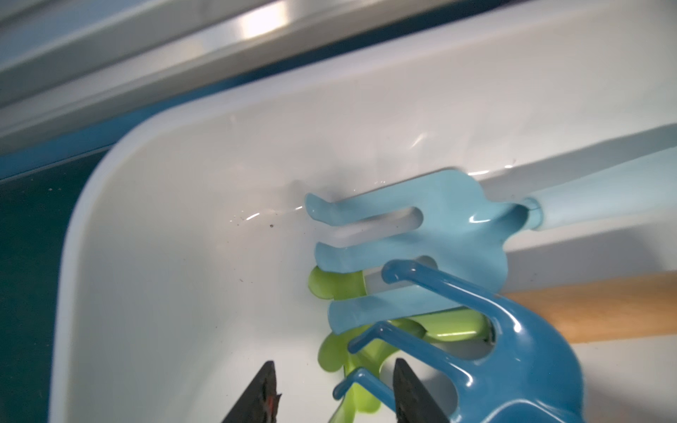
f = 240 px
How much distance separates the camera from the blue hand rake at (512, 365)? 4in
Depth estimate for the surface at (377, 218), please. 5in
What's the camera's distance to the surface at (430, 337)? 5in
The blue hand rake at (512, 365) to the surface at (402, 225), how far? 3in
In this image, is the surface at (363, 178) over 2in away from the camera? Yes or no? yes
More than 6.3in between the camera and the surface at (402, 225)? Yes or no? no
